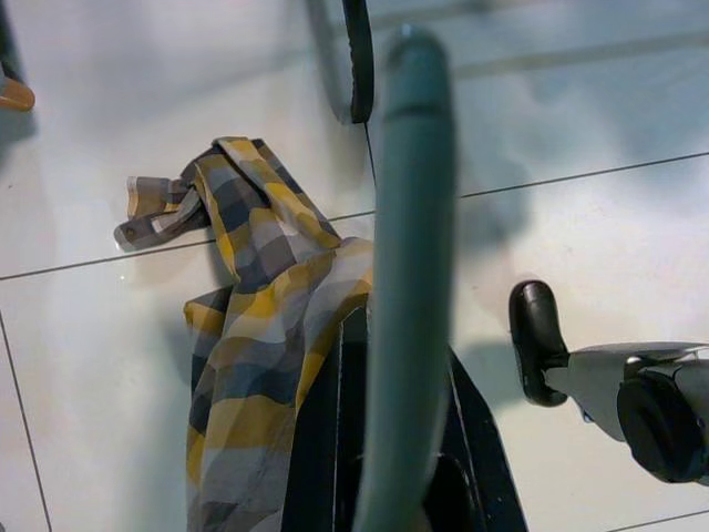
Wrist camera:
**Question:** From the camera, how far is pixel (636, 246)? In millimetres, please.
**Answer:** 684 mm

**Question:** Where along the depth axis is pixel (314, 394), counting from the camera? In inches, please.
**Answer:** 3.2 in

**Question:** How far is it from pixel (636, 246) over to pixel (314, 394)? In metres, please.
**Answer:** 0.753 m

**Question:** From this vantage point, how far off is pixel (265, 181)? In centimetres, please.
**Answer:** 49.2 cm

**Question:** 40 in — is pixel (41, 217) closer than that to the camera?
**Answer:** Yes

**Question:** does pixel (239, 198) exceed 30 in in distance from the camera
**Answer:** No

